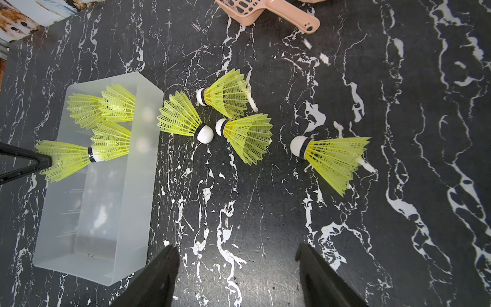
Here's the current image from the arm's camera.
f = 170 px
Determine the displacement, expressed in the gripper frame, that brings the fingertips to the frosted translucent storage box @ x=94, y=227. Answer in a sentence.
Move 0.272 m to the left, 0.169 m down and 0.168 m forward.
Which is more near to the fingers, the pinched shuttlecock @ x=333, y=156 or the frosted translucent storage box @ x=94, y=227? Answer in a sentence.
The pinched shuttlecock sits closer.
